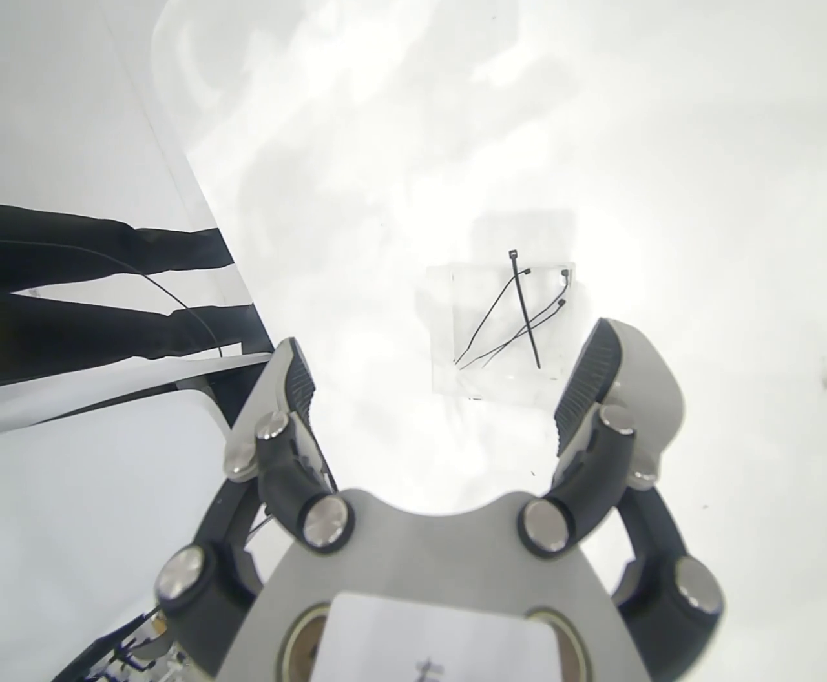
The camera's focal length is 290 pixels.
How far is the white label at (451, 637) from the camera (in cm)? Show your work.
Actual size: about 3.4 cm
Endpoints: (322, 637), (555, 637)
Size in the image = 555 - 322 = 233 px
Depth = focal length * actual size / size in the image = 290 * 3.4 / 233 = 4.2 cm
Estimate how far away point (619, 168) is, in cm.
17.6
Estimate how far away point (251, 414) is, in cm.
8.8
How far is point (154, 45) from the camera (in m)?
0.300
